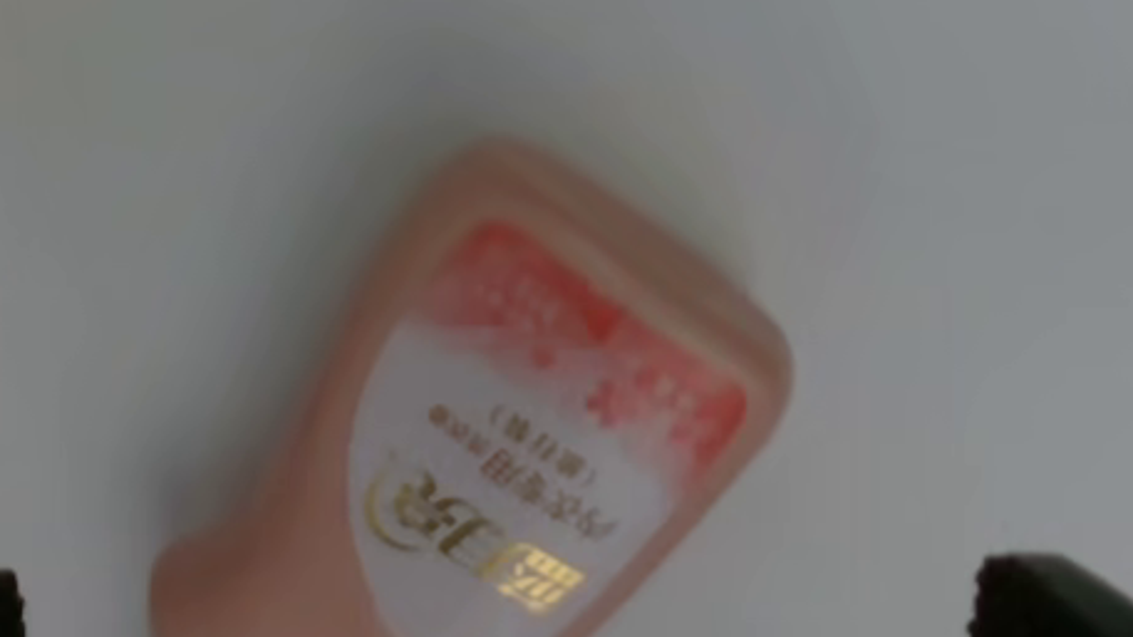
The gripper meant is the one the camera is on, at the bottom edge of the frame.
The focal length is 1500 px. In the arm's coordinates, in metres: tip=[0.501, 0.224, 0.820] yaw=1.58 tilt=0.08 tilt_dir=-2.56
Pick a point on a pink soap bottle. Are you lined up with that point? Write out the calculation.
Pink soap bottle: pixel (546, 387)
Spot straight below the gripper: (489, 350)
Error right in the picture ≈ 0.007 m
Error up in the picture ≈ -0.005 m
Picture right, in the arm's axes = (cos(yaw), sin(yaw)) = (cos(1.58), sin(1.58)) = (-0.009, 1.000)
Picture up, in the arm's axes = (-sin(yaw), cos(yaw)) = (-1.000, -0.009)
Move = error right × picture right + error up × picture up = 0.007 × (-0.009, 1.000) + (-0.005) × (-1.000, -0.009) = (0.005, 0.007) m
New position = tip + move = (0.501, 0.224) + (0.005, 0.007) = (0.506, 0.231) m
Distance to move = √(0.005² + 0.007²) = 0.009 m
Lined up (within 0.02 m)? 0.009 < 0.02, so yes
